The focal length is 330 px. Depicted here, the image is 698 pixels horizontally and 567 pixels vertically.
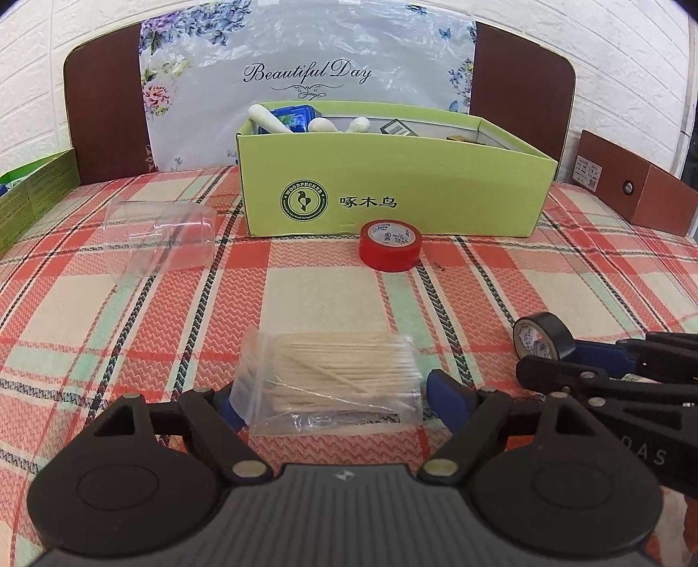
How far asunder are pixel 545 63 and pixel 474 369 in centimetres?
51.6

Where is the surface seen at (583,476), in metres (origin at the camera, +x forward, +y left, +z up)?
(0.045, -0.049, -0.037)

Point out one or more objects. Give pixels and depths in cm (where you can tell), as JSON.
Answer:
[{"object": "clear plastic jar", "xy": [161, 240]}, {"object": "red tape roll", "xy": [390, 246], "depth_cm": 22.2}, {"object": "brown box", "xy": [632, 187]}, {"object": "light green box", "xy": [392, 187], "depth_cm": 23.9}]

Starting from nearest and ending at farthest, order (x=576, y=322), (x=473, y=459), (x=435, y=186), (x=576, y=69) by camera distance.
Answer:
(x=473, y=459) < (x=576, y=322) < (x=435, y=186) < (x=576, y=69)

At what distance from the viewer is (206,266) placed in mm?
228

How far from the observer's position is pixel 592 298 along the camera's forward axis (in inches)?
8.77

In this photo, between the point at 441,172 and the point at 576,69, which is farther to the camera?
the point at 576,69

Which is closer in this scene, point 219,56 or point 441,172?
point 441,172

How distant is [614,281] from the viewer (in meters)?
0.246

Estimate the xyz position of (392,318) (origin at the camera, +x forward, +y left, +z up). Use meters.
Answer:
(0.193, -0.028, -0.014)

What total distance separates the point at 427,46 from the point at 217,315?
0.431 metres

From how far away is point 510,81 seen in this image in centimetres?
37.1

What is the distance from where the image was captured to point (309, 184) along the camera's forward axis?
0.751 feet

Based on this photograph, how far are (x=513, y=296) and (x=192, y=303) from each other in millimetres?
224

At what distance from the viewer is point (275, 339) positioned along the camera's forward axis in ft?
0.547

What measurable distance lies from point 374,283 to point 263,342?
0.089 m

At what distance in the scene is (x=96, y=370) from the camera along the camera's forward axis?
147 mm

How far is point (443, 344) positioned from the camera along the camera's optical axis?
0.584ft
